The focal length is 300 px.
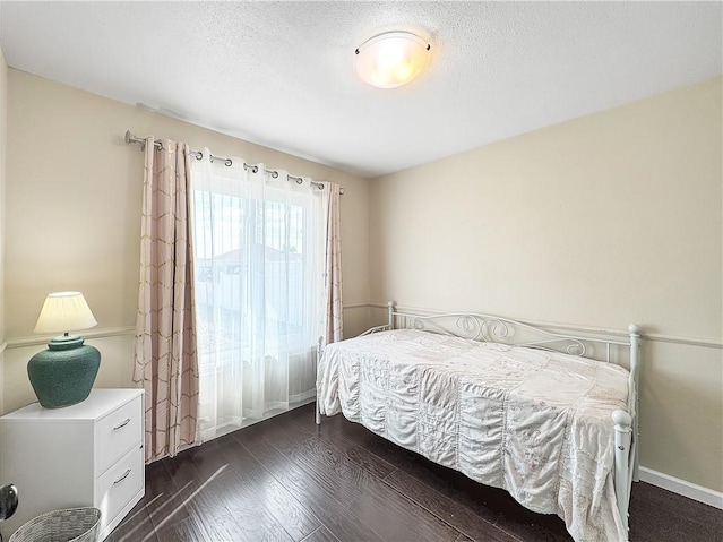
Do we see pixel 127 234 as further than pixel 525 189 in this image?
No

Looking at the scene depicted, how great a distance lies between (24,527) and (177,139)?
2349 millimetres

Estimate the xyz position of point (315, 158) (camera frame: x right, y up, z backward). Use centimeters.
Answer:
(-48, 117, -310)

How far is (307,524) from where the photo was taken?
1.59m

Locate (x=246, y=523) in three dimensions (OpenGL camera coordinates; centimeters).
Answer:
(-62, -135, -160)

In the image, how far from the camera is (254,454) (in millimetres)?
2212

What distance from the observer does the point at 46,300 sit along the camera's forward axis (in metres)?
1.56

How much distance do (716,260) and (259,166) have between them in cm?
319

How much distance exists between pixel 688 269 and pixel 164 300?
336 cm

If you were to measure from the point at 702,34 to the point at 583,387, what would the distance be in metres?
1.83

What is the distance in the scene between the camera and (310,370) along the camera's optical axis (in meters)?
3.11

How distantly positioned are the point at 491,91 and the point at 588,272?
4.75 feet

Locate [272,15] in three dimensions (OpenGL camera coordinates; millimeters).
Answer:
(-401, 1149, -1338)

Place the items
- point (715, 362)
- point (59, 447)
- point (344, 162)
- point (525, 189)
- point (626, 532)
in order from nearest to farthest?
point (626, 532)
point (59, 447)
point (715, 362)
point (525, 189)
point (344, 162)

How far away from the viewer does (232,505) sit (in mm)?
1720

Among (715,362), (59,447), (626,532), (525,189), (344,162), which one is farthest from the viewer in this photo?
(344,162)

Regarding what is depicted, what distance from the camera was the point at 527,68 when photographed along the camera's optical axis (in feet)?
5.50

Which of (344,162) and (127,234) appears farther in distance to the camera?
(344,162)

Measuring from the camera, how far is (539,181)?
241 cm

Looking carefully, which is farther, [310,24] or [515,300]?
[515,300]

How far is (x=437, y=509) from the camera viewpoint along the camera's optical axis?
170 cm

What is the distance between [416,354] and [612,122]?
7.02 ft

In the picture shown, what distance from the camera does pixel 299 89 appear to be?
190 centimetres
